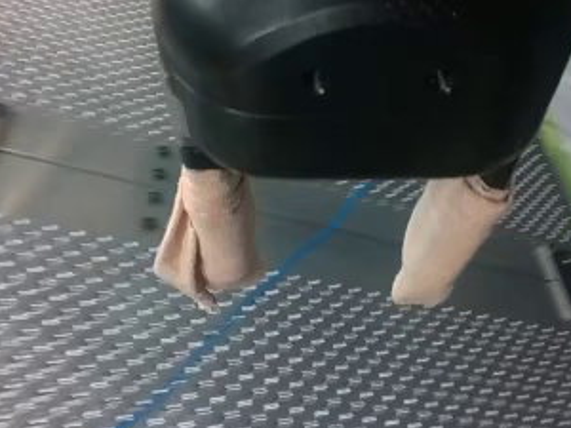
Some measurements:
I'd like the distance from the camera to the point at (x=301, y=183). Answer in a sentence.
It's 58.4 centimeters away.

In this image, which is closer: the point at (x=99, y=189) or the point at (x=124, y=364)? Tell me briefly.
the point at (x=124, y=364)

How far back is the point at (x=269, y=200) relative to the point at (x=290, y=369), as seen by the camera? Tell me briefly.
by 11.3 centimeters

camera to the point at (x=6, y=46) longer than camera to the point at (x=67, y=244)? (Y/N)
Y

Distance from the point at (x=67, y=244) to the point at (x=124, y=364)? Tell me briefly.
Best guess: 10.7 centimeters.

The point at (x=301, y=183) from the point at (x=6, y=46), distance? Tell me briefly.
Best guess: 30.9 centimeters.

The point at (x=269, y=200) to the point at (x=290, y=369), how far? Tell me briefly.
Somewhere around 17.5 centimeters.

